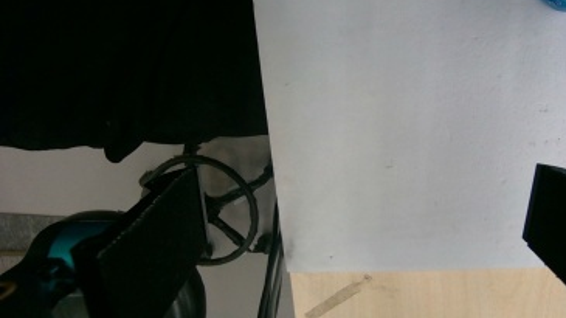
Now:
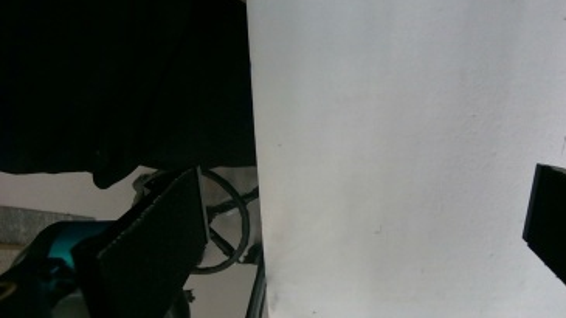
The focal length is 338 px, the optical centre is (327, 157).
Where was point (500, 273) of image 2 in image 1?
[513, 200]
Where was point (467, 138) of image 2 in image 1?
[471, 63]
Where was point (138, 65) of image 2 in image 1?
[142, 28]
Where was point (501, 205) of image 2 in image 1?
[509, 129]
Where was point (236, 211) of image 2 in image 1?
[244, 199]
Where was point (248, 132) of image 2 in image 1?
[254, 93]
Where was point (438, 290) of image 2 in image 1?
[452, 223]
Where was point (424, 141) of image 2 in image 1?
[429, 70]
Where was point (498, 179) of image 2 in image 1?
[504, 102]
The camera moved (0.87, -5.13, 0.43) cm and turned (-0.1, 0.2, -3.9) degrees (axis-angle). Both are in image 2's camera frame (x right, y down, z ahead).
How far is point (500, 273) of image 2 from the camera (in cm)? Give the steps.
In image 1: (513, 200)
Lens distortion: small
Corrected for the turn = (513, 200) rotated by (0.1, -0.2, 3.9) degrees = (508, 212)
Shift in y = 212 - 273 = -61 px
Pixels from centre = 212 - 157 = 55 px
Depth = (focal length * move down - pixels from centre * move ahead) / shift = (338 * (-5.13) - 55 * 0.43) / (-61) = (-1733.94 - 23.65) / (-61) = -1757.59 / (-61) = 28.8 cm
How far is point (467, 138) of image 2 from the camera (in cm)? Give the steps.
In image 1: (471, 63)
Lens distortion: small
Corrected for the turn = (471, 63) rotated by (0.1, -0.2, 3.9) degrees = (476, 72)
Shift in y = 72 - 138 = -66 px
Pixels from centre = 72 - 157 = -85 px
Depth = (focal length * move down - pixels from centre * move ahead) / shift = (338 * (-5.13) - (-85) * 0.43) / (-66) = (-1733.94 - (-36.55)) / (-66) = -1697.39 / (-66) = 25.7 cm
